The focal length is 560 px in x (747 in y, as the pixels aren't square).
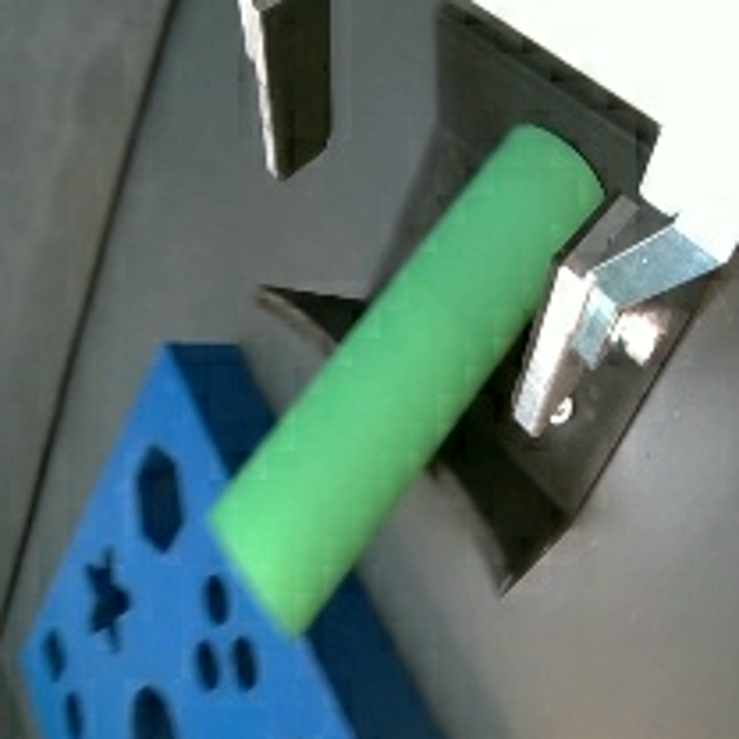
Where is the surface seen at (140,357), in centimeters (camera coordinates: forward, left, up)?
(38.0, 15.7, 0.6)

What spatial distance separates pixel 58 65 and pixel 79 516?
0.799 feet

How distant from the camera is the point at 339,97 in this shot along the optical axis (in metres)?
0.284

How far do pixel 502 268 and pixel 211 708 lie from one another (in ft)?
0.687

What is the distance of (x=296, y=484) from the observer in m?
0.164

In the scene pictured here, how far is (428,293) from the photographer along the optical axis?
0.181 meters

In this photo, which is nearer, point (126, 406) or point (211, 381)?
point (211, 381)

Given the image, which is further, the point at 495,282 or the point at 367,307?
the point at 367,307

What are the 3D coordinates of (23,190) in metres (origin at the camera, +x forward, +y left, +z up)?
(0.374, 0.235, 0.091)

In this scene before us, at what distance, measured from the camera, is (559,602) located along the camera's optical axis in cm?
22.4

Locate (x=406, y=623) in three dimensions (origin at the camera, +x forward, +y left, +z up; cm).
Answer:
(26.4, -1.8, -9.0)

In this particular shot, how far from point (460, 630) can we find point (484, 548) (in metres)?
0.091

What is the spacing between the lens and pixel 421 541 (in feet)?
0.851

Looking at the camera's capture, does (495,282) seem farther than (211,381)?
No

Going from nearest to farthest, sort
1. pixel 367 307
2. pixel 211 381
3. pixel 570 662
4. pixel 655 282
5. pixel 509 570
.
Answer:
1. pixel 655 282
2. pixel 509 570
3. pixel 570 662
4. pixel 367 307
5. pixel 211 381

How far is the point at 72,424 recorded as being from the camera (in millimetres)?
430

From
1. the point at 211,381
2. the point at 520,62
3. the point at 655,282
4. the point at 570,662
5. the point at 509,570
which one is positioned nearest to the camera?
the point at 655,282

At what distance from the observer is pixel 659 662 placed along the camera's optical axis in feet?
0.669

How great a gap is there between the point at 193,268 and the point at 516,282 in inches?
9.11

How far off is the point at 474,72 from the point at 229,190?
0.559 ft

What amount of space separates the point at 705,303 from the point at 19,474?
0.482m

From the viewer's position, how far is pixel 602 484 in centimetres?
21.4

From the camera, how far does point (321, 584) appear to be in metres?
0.163
